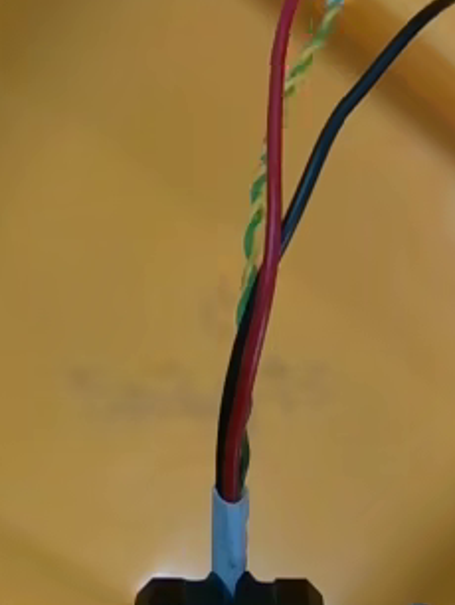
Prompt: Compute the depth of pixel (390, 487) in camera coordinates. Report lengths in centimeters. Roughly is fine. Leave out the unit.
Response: 32

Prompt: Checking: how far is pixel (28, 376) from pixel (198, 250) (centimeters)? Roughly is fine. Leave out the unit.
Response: 8

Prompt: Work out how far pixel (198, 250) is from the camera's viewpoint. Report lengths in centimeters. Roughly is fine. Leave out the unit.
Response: 28

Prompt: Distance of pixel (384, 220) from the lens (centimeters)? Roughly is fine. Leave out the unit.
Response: 28

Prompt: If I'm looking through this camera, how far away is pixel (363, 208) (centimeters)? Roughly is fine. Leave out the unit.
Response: 28

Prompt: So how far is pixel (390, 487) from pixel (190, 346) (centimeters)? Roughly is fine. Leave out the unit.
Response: 10

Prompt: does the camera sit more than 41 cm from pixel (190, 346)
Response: nope

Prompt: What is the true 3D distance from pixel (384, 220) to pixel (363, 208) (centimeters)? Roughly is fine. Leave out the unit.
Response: 1

